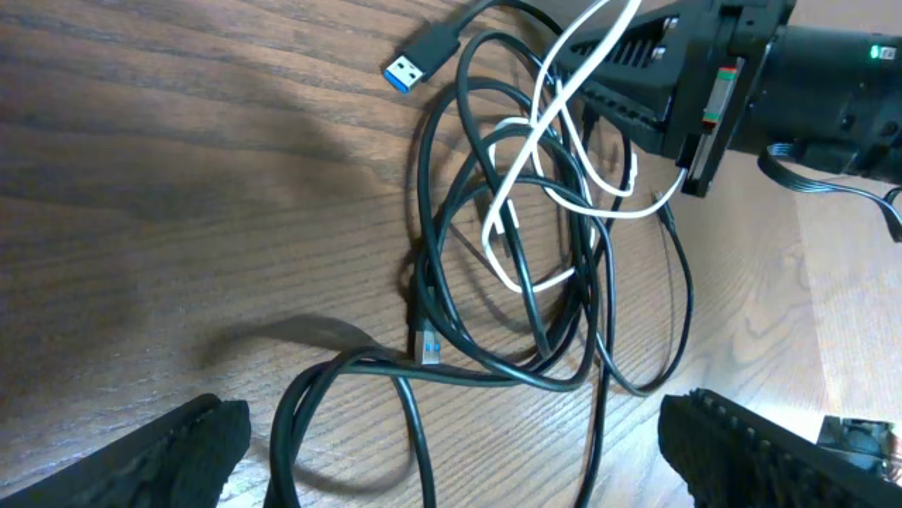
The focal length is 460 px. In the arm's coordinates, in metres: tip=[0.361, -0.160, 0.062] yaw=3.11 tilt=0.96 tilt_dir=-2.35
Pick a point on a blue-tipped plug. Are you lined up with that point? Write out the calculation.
Blue-tipped plug: pixel (416, 65)
Spot straight below the gripper: (305, 391)
Error right in the image ≈ 0.038 m
Error up in the image ≈ 0.127 m
Image right, in the arm's axes = (cos(yaw), sin(yaw)) = (cos(3.11), sin(3.11)) = (-1.000, 0.032)
Image up, in the arm's axes = (-sin(yaw), cos(yaw)) = (-0.032, -1.000)
Move = error right × image right + error up × image up = 0.038 × (-1.000, 0.032) + 0.127 × (-0.032, -1.000) = (-0.042, -0.126) m
New position = tip + move = (0.361, -0.160) + (-0.042, -0.126) = (0.319, -0.286) m
Distance to move = √((-0.042)² + (-0.126)²) = 0.133 m
Lined up (within 0.02 m)? 0.133 ≥ 0.02, so no
